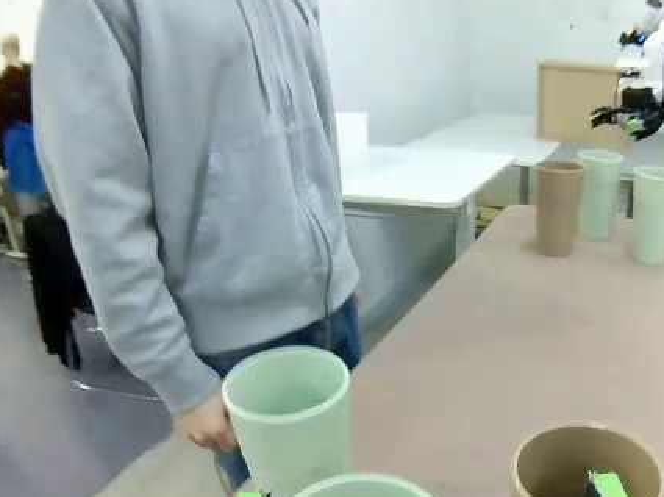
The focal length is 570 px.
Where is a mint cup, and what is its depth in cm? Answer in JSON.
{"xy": [285, 394], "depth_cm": 42.1}
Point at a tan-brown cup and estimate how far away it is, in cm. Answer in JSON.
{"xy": [560, 177], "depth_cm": 88.8}
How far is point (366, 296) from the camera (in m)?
2.618
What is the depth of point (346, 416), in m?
0.384
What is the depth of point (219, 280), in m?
0.684
